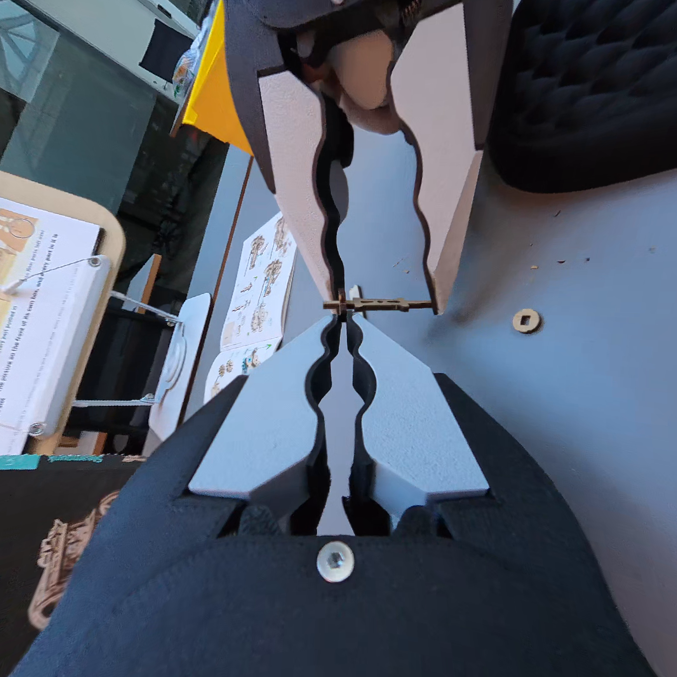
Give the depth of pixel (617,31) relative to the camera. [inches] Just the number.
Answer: 4.5
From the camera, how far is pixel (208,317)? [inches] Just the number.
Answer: 18.5
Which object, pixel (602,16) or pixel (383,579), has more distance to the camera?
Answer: pixel (602,16)
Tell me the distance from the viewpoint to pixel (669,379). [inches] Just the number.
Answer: 3.7
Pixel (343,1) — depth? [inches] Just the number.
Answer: 4.0
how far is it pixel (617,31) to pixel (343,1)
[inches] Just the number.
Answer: 4.0
